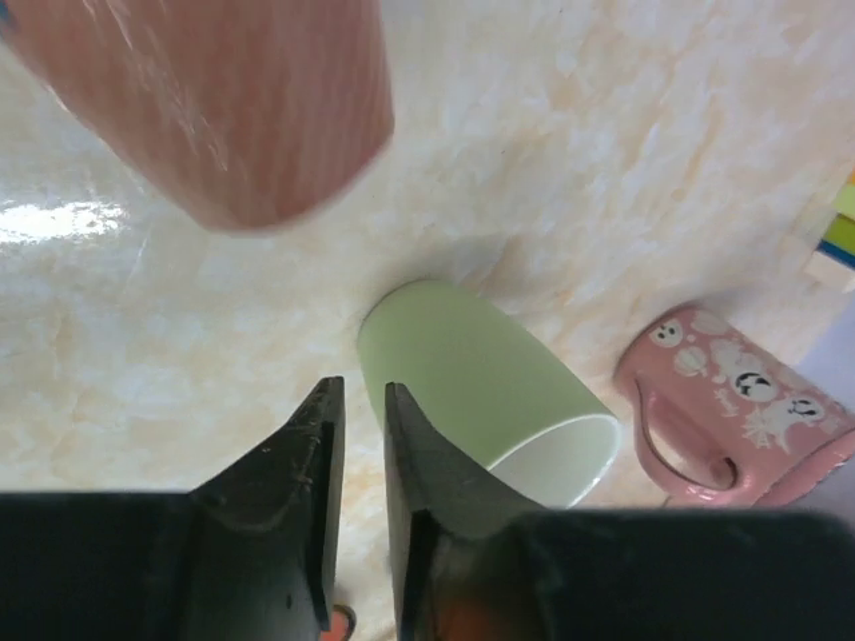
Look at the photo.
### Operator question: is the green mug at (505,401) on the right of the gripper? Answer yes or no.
Yes

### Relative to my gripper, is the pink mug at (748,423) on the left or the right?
Hmm, right.

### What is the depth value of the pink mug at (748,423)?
I'd say 330 mm.

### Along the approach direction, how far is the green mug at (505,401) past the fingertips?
About 27 mm along the axis.

